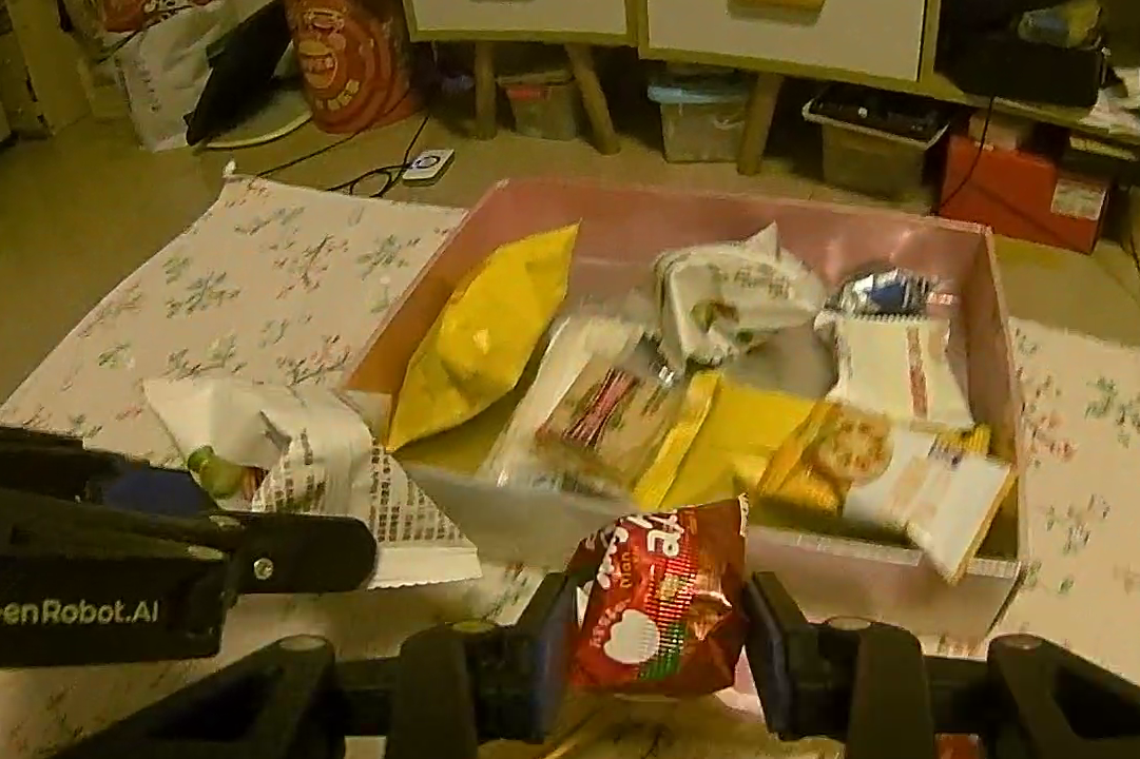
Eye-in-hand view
**Question:** A person stands in front of the camera, facing it. Which of their hands, right or left, is nearer to the pink box at (983, 313)?
**Answer:** left

**Question:** Suppose the white packet at (286, 444) gets flicked horizontally so it leaves the picture as soon as possible. Does it go right or left?
**Answer:** left

**Question:** Suppose a hand passes sideways just in front of the lens, blocking the white packet at (286, 444) earlier than the red snack packet at (660, 602). From which side, left or right, did it enter?
**Answer:** left

**Question:** If the gripper is at the image centre, which way, right or left, must it move in the image to reach the pink box at (983, 313)?
**Answer:** right

